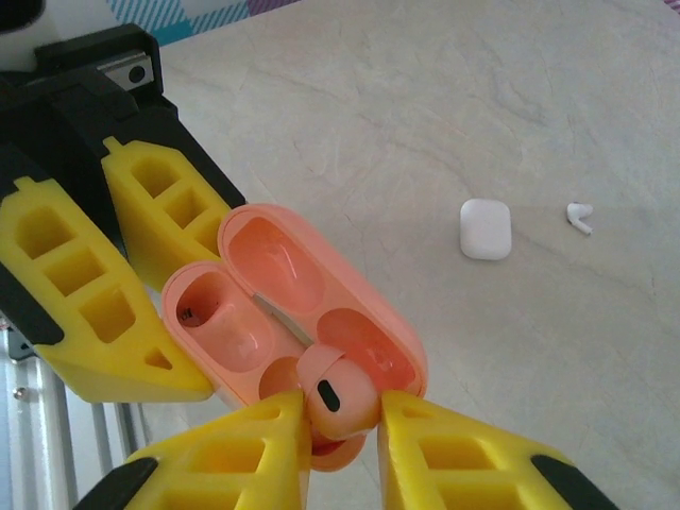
If the picture were reflected across its vertical centre line, is the salmon-pink earbud near x=339, y=390 then to the right or left of the white earbud near x=579, y=217?
right

From the camera's view, the white earbud near x=579, y=217 is not on which side of the salmon-pink earbud near x=339, y=390: right or left?
left

Suppose the photo fades out column by column, beginning on the left. Is the closed white case near x=485, y=227 gone before the middle of the picture?
no

Standing equally far from each, which of the closed white case near x=485, y=227 or the salmon-pink earbud near x=339, y=390 would call for the longer focal length to fill the shot?
the salmon-pink earbud

Which vertical edge of the frame is not the closest one to the closed white case near x=485, y=227, right or left?
left

